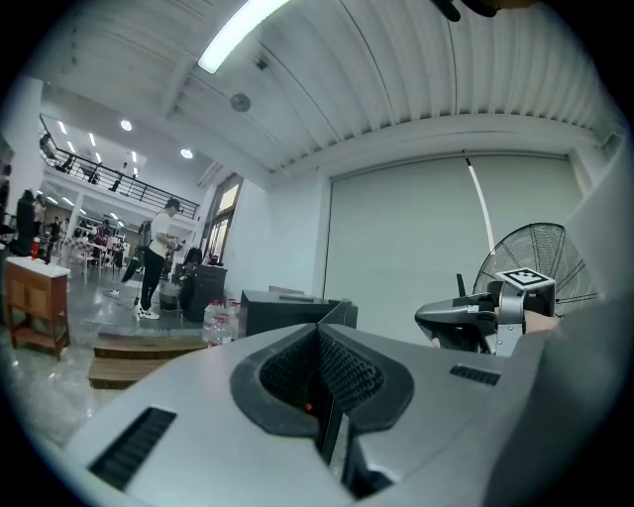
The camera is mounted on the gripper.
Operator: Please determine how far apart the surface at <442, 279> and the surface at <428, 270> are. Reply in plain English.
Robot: The distance of the surface at <442, 279> from the surface at <428, 270> is about 0.16 m.
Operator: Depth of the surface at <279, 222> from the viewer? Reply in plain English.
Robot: The range from the camera to the surface at <279, 222> is 2.29 m.
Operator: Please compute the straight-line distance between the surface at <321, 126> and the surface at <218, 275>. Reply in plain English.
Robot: Between the surface at <321, 126> and the surface at <218, 275>, the distance is 2.73 m.
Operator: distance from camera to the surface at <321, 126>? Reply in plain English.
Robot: The depth at the surface at <321, 126> is 1.64 m.
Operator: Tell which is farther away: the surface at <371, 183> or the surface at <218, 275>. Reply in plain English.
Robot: For the surface at <371, 183> versus the surface at <218, 275>, the deeper object is the surface at <218, 275>.
